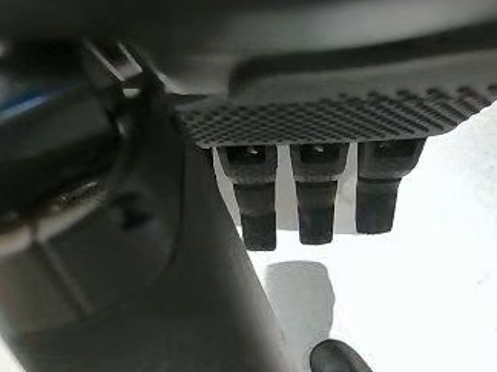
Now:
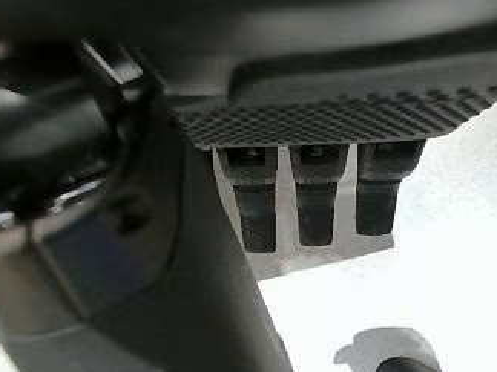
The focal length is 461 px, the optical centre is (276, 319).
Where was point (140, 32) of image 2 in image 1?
on the gripper
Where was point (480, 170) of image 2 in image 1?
[470, 186]
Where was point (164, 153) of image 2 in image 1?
on the gripper
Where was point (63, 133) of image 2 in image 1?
on the gripper
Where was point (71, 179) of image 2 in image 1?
on the gripper
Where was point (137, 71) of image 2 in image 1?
on the gripper
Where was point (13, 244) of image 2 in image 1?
on the gripper
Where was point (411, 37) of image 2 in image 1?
on the gripper
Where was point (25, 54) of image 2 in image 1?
on the gripper
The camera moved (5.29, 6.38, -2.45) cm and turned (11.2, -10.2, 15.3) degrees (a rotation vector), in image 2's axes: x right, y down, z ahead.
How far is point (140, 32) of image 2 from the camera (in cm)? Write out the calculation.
Match in image 1: it moves with the camera, so can't triangulate
Depth: about 4.7 cm
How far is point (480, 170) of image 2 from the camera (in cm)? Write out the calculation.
Match in image 1: (470, 186)
Lens distortion: small
With the camera's turn undone = (470, 186) rotated by (-11.2, 10.2, -15.3) degrees = (529, 213)
Parallax in x = 529 - 480 = 49 px
Pixels from centre = 529 - 276 = 253 px
Depth = (focal length * move right - pixels from centre * move ahead) / parallax = (461 * 5.29 - 253 * (-2.45)) / 49 = (2438.69 - (-619.85)) / 49 = 3058.54 / 49 = 62.4 cm
